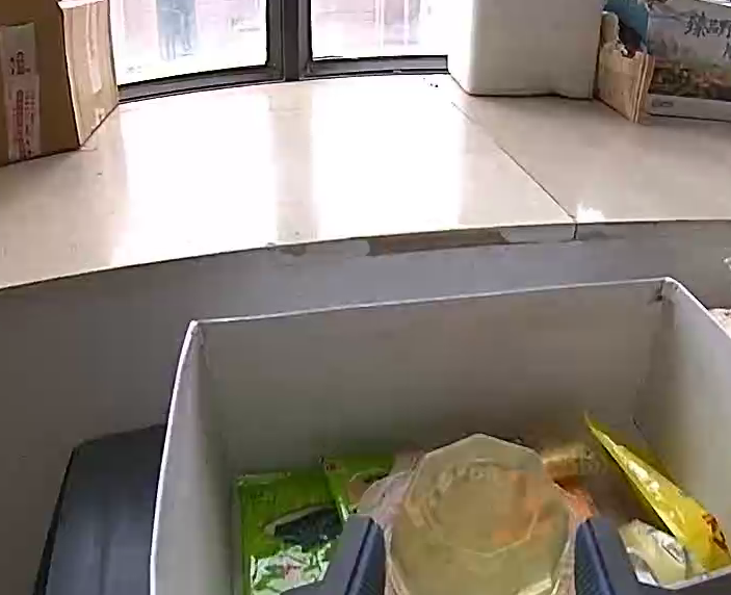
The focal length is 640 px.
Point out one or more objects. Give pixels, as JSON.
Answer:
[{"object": "clear jelly cup", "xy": [478, 554]}]

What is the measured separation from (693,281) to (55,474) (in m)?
0.522

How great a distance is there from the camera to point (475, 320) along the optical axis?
1.177 ft

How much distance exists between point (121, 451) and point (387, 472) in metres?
0.204

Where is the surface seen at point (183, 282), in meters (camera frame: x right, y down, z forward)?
(-0.116, -0.011, 0.396)

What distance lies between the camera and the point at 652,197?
461 millimetres

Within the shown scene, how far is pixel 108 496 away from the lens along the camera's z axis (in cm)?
39.3

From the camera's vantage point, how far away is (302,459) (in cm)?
38.7

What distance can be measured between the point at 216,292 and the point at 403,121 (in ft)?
1.064

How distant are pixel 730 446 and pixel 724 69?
0.578 meters

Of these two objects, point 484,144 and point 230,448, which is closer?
point 230,448

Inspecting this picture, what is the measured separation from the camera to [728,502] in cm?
30.1

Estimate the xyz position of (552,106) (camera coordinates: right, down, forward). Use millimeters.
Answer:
(214, -231, 714)

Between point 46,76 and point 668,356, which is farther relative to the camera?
point 46,76

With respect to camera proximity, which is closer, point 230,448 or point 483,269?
point 230,448

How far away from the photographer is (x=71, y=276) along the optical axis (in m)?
0.383

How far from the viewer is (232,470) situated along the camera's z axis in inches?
15.08

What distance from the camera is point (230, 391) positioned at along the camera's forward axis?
0.361 meters
